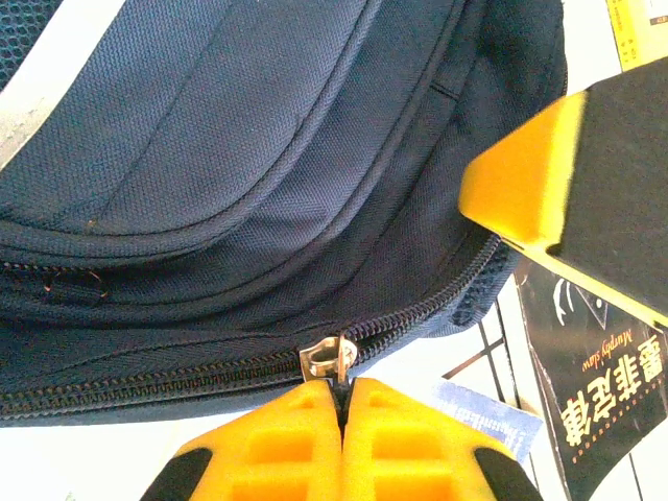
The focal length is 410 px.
<question>For my depth test, please say which of point [522, 41] and point [389, 42] is the farther object. Answer in a sentence.</question>
<answer>Point [522, 41] is the farther one.</answer>
<question>quick q: point [505, 153] under 16 cm from the cam?</question>
<answer>Yes</answer>
<question>i need the depth for point [248, 179]
Answer in a sentence.</question>
<answer>It's roughly 10.5 cm from the lens.</answer>
<question>Give me the depth of point [618, 145]. Tell me briefly.</question>
<answer>Estimated at 8.0 cm.</answer>
<question>In this picture, how far from the camera is point [647, 264]? Tell me briefly.</question>
<answer>7.6 cm or so.</answer>
<question>Depth estimate for point [571, 253], please. Tell me briefly.</question>
<answer>Maybe 8.2 cm.</answer>
